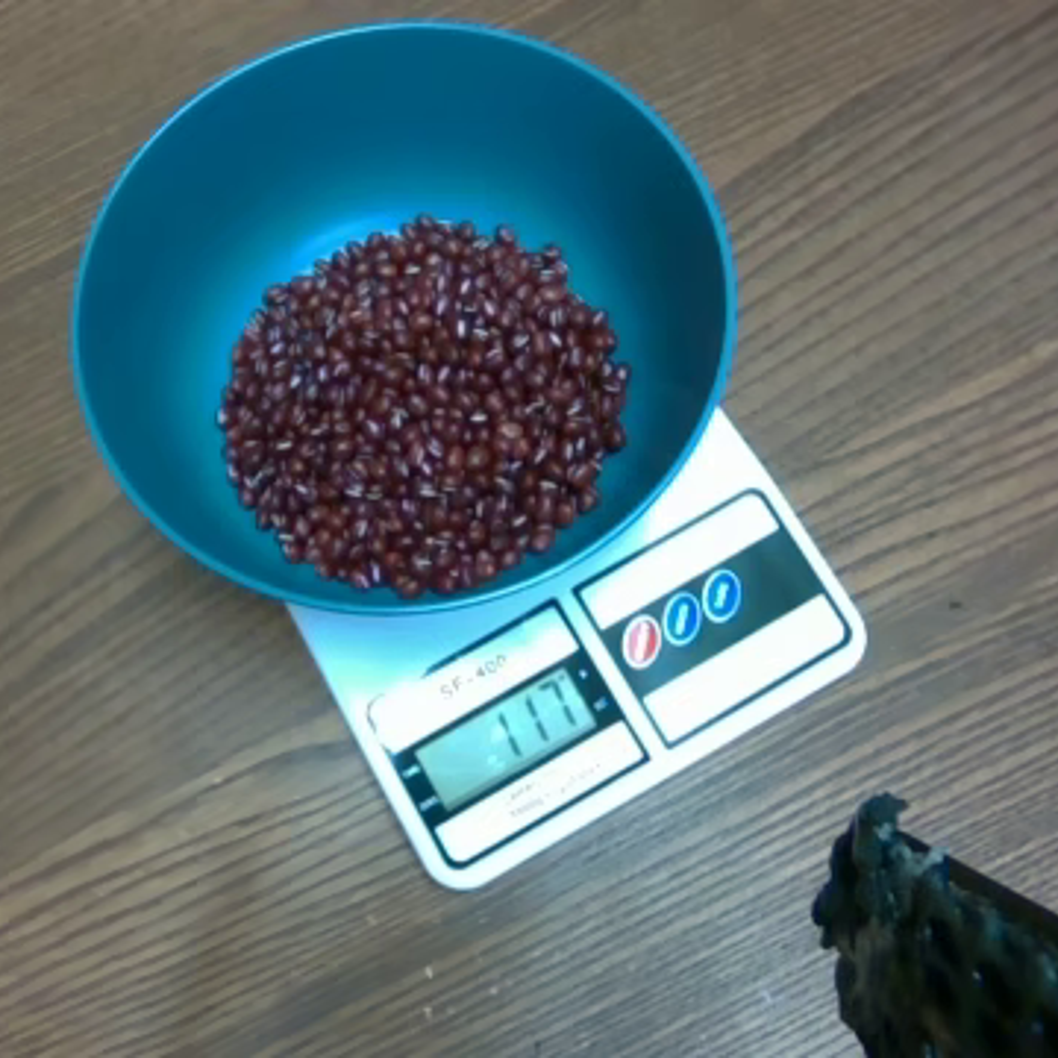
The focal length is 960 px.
How wide is the display seen at column 539, row 721, so I know how far to open the claw? Tell me briefly.
Somewhere near 0.021 m.
Distance between the blue bowl seen at column 401, row 119 and the display seen at column 539, row 721 please
Tell me briefly.
roughly 0.186 m
wondering how long the display seen at column 539, row 721 is
Tell me briefly.
It measures roughly 0.052 m.
